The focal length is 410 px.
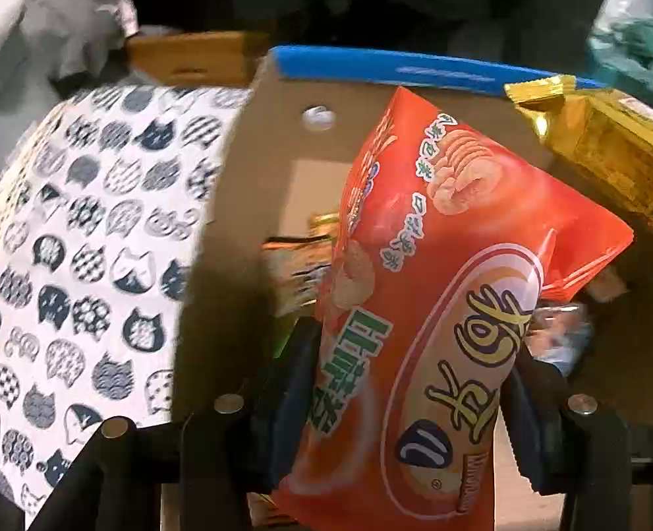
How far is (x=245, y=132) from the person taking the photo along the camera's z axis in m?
0.210

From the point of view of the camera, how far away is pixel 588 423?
65mm

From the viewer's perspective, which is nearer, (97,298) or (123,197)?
(97,298)

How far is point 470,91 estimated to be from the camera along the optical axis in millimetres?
229

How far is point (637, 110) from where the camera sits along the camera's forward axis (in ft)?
0.412

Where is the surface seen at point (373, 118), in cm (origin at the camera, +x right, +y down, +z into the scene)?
(3.1, -10.3, 26.9)

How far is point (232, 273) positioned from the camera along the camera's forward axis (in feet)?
0.675

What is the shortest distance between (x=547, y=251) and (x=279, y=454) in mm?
81

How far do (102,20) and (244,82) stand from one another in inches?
12.31

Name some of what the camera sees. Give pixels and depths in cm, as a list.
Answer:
- open cardboard box (248,198): 22.5 cm
- orange chip bag (439,304): 9.8 cm

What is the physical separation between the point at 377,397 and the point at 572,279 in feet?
0.222

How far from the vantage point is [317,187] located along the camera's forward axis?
1.025 feet

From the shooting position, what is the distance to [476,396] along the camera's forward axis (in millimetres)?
90

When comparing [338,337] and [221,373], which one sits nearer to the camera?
[338,337]

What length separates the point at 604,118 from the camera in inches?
5.14

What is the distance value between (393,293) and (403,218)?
0.022 metres

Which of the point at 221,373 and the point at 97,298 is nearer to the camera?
the point at 221,373

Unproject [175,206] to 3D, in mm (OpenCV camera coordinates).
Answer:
(-127, -45, 319)
